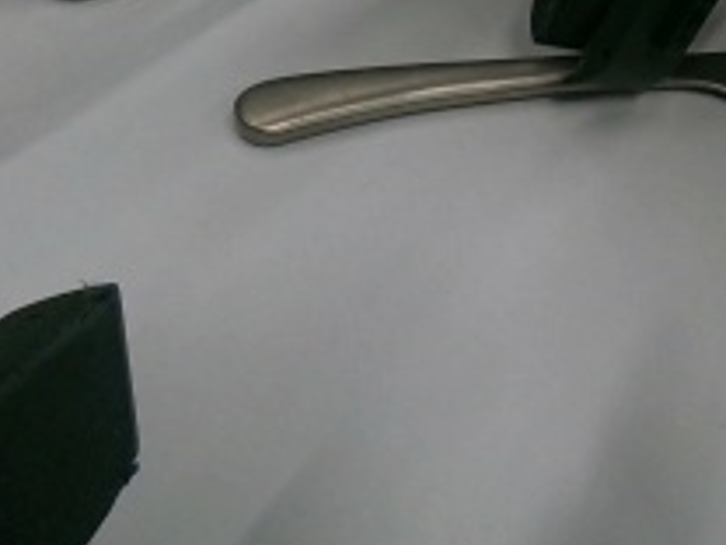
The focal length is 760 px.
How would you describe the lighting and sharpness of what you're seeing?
Rather dim and slightly blurry.
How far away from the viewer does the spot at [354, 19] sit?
Around 21.6 centimetres.
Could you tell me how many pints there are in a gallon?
Eight pints.
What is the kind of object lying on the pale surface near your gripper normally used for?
It looks like a piece of cutlery, which is normally used for eating or serving food.
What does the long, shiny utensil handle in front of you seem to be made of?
It seems to be made of metal, probably stainless steel.
